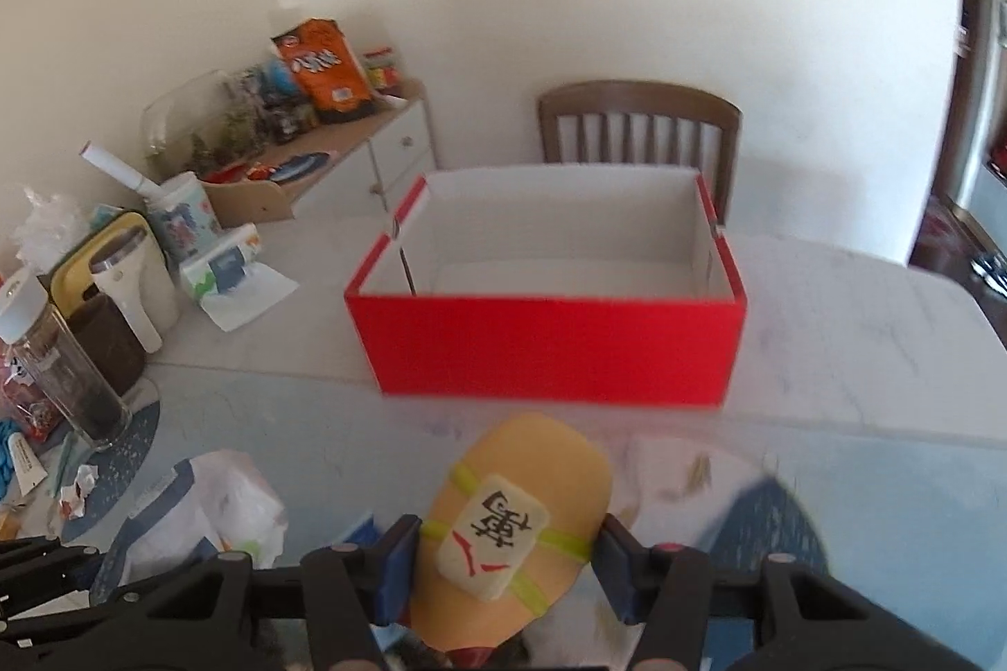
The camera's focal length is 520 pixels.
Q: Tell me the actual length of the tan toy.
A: 64 mm
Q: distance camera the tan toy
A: 117 mm
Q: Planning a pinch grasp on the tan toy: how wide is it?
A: 40 mm
